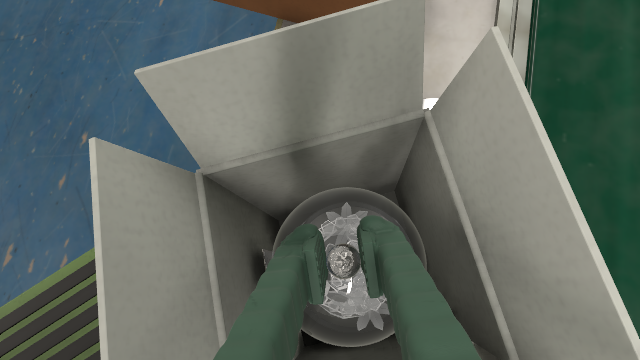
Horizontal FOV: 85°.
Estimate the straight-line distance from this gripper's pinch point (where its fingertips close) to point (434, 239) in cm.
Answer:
11.1

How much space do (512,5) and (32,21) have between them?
2.00 meters

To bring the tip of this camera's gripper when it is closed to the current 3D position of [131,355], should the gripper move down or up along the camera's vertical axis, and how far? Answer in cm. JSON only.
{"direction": "down", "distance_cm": 2.6}

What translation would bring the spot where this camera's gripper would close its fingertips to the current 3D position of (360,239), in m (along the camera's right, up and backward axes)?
(0.009, 0.013, 0.024)

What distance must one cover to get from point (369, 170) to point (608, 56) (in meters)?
0.40

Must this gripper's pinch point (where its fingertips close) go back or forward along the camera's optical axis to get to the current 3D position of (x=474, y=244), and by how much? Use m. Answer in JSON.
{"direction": "back", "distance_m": 0.028}

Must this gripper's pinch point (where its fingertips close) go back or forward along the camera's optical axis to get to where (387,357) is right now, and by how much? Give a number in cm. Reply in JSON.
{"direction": "forward", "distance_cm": 5.0}

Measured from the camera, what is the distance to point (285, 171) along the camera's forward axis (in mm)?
279

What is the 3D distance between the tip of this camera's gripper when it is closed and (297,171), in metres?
0.09

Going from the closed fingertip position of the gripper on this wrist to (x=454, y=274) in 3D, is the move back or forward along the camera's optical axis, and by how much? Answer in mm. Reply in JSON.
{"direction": "forward", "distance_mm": 37}

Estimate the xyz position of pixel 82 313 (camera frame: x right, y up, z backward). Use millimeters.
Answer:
(-477, -268, -703)

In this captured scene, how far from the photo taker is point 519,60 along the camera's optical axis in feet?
1.55

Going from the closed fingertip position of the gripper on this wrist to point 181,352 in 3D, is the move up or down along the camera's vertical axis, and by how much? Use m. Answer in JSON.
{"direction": "down", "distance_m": 0.038}

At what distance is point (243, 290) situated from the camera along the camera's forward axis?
0.26 m

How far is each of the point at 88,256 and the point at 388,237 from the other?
0.76 m

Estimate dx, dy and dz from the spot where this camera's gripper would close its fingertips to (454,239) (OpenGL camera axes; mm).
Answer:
(78, 6, -13)

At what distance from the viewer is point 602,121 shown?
0.45m

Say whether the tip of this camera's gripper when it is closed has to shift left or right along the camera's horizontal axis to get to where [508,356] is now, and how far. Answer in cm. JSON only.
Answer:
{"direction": "right", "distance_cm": 9.1}

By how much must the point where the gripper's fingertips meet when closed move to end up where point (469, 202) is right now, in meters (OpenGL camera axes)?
(0.071, 0.035, 0.028)

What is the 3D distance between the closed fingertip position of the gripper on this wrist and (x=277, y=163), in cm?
8.1
